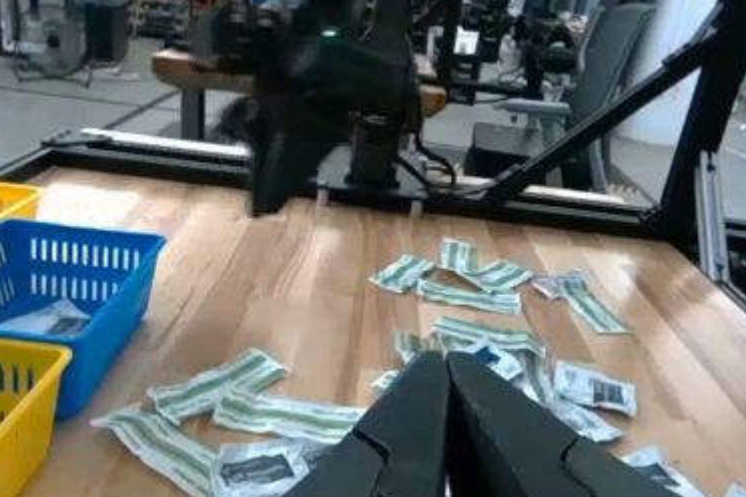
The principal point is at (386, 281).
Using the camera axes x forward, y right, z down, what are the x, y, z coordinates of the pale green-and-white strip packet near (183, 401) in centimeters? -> (37.8, -11.8, 7.0)
